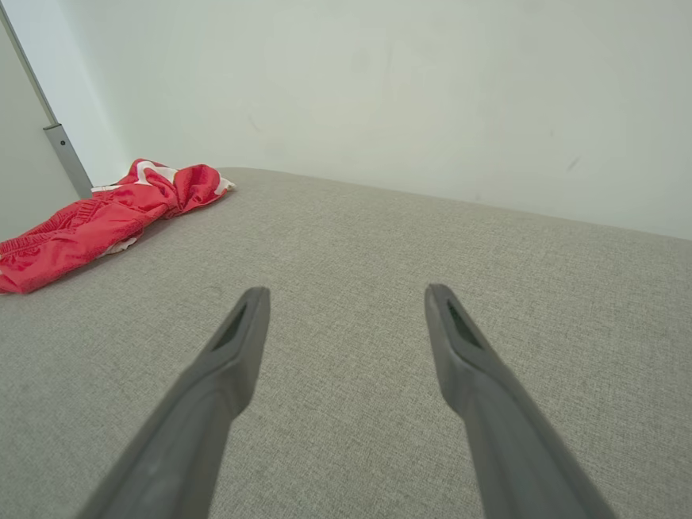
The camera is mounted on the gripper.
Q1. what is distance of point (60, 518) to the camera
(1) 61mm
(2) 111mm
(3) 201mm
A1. (3)

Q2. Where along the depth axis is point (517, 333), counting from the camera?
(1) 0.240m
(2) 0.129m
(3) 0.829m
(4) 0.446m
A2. (1)

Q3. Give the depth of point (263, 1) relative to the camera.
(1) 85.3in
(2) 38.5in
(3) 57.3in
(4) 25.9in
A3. (4)

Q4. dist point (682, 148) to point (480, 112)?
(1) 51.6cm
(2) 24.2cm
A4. (2)

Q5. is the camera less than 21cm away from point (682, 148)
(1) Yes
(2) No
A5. (2)

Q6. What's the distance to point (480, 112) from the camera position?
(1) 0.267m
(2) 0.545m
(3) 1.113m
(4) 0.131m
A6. (2)

